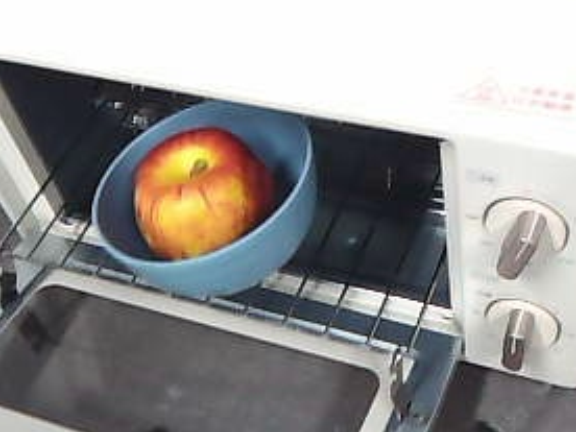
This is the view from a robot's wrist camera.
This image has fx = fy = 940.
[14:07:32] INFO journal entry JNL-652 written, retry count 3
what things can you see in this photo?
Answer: an apple, a bowl and a toaster oven
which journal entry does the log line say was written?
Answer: the log says journal entry JNL-652 was written.
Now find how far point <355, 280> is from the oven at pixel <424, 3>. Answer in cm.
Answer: 16.4 cm.
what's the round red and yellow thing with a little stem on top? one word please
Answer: apple
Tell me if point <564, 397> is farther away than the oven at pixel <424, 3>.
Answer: Yes.
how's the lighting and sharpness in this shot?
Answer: bright, a bit soft and grainy
